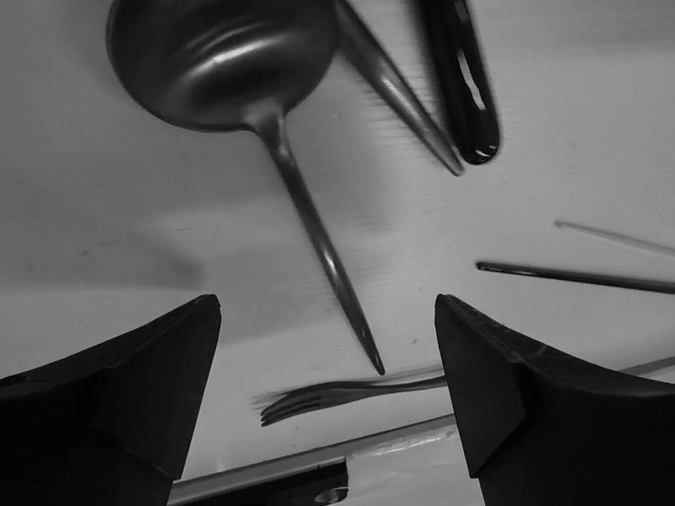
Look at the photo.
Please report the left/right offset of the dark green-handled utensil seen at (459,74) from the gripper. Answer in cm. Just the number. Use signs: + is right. +3.9
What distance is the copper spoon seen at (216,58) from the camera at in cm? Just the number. 9.0
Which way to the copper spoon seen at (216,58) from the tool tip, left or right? left
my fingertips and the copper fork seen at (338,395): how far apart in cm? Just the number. 10.7
